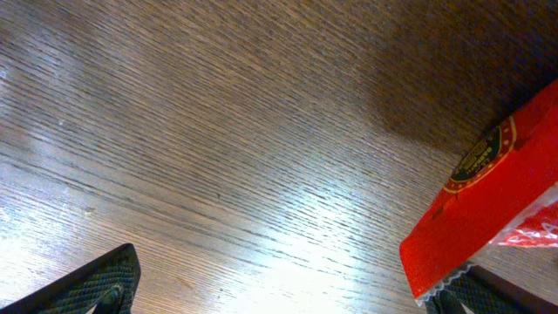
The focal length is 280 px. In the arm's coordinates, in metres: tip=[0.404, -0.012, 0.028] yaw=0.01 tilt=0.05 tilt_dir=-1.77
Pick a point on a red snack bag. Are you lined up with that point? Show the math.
Red snack bag: pixel (494, 205)
Where the gripper would land: (278, 193)
Error right in the image: about 0.056 m
Error up in the image: about 0.030 m (as if seen from straight overhead; perspective puts the point's pixel below the landing spot)
Image right, in the arm's axes = (cos(yaw), sin(yaw)) = (cos(0.01), sin(0.01)) = (1.000, 0.010)
Image up, in the arm's axes = (-sin(yaw), cos(yaw)) = (-0.010, 1.000)
Move = error right * image right + error up * image up = 0.056 * (1.000, 0.010) + 0.030 * (-0.010, 1.000) = (0.056, 0.031) m
New position = tip + move = (0.404, -0.012) + (0.056, 0.031) = (0.460, 0.019) m
Distance to move = sqrt(0.056^2 + 0.031^2) = 0.064 m
Lined up (within 0.02 m)? 0.064 >= 0.02, so no
